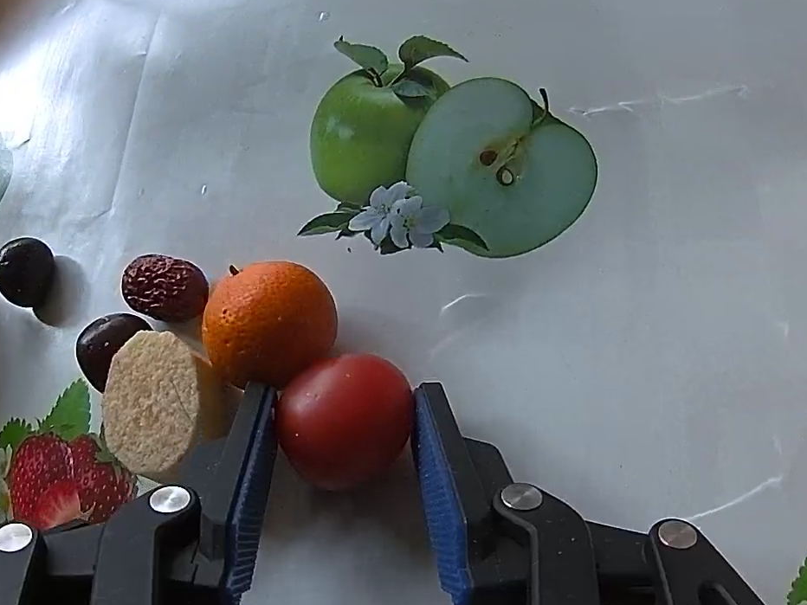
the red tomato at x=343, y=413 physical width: 3.1 centimeters.
